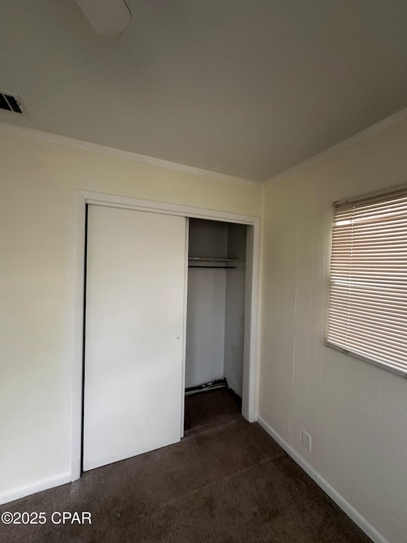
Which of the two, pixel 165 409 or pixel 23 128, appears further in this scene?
pixel 165 409

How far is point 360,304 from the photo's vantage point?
1441mm

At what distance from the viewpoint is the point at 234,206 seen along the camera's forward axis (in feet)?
7.34

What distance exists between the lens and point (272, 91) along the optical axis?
1.13 metres

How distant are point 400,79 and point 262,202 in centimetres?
139

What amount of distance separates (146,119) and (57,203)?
85 centimetres

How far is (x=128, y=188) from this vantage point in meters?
1.81

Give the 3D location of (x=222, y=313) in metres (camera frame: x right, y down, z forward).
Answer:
(0.26, 0.59, 3.15)

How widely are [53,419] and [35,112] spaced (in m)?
2.04

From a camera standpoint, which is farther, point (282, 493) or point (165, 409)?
point (165, 409)

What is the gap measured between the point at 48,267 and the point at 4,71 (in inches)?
42.1

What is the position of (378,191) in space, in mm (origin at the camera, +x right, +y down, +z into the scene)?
(1058, -480, 1354)

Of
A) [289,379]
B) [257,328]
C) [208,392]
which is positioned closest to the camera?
[289,379]

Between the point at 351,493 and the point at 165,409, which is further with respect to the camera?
the point at 165,409

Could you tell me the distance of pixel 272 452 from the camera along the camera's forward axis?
1.97 metres

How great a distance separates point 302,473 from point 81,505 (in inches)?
63.8

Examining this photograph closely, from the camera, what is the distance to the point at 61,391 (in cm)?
164

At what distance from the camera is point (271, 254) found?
225cm

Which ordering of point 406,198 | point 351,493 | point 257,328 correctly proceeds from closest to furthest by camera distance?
point 406,198 → point 351,493 → point 257,328

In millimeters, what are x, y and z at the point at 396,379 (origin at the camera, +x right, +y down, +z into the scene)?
(1079, 601, 1253)

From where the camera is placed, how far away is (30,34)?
2.89 ft

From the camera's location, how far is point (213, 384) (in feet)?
10.1

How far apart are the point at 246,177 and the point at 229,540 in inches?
106
